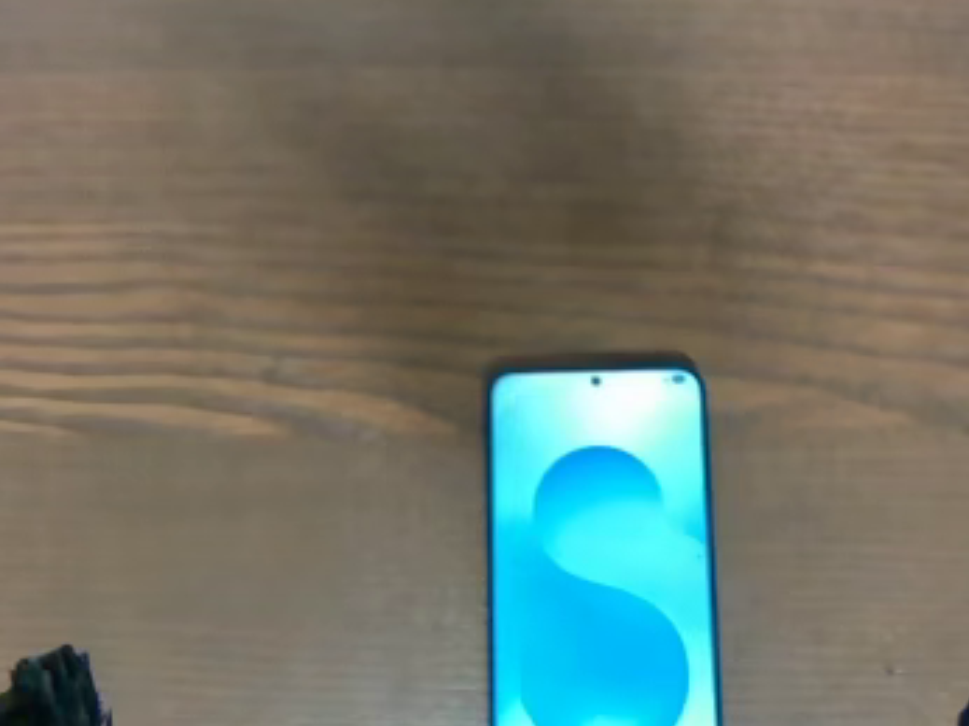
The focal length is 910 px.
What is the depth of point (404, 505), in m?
0.32
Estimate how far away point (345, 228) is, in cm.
33.5
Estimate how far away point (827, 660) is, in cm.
30.5
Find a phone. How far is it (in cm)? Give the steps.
Position in the image: (606, 634)
Edge pixels: (492, 606), (716, 601)
Apparent span = √((716 - 492)² + (606 - 601)²) = 224 px
True span ≈ 7.4 cm
Distance from the camera = focal length · true span / apparent span = 910 · 7.4 / 224 = 30.1 cm
